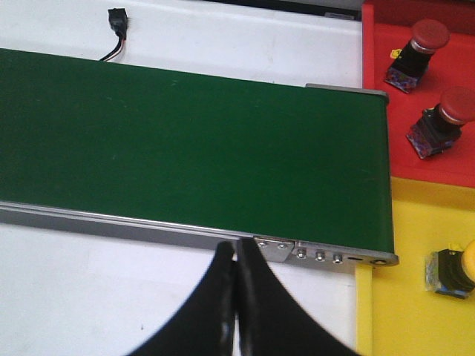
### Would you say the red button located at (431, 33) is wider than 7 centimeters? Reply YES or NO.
NO

